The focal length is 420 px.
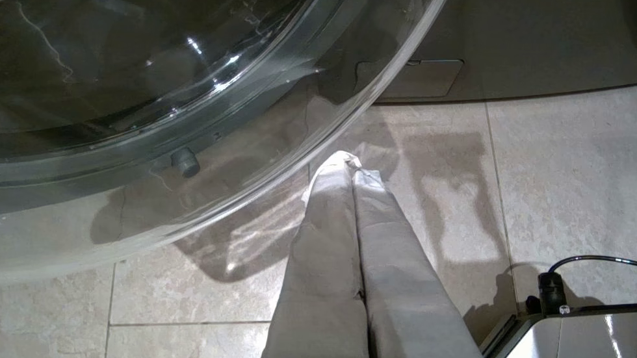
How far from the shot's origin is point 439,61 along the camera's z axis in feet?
2.21

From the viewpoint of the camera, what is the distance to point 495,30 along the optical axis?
23.97 inches

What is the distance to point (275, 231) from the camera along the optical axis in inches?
29.18

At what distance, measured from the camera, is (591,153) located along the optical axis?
777mm

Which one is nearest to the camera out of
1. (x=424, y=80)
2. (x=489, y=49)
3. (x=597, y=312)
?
(x=597, y=312)

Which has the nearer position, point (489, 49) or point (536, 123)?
point (489, 49)

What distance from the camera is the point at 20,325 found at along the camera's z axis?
694mm

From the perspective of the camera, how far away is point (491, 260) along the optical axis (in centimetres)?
71.5

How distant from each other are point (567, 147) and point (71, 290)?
0.93 m

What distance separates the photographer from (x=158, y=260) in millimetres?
729

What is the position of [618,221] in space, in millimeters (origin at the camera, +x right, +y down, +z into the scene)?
(523, 74, 732)

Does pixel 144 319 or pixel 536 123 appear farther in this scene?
pixel 536 123

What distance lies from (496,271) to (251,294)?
16.34 inches

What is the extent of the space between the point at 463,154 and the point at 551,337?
0.40 meters

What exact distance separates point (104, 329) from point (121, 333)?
0.03 meters

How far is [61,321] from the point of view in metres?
0.69

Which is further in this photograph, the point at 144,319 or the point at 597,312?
the point at 144,319

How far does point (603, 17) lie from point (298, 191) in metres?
0.53

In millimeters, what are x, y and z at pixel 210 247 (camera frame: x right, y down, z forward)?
(-190, 120, 734)

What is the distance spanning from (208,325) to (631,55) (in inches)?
32.83

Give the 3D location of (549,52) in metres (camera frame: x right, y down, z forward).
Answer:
(0.361, -0.198, 0.668)

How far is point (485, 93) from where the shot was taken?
2.546 ft

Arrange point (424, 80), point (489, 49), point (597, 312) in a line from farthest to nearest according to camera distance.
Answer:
point (424, 80) > point (489, 49) > point (597, 312)
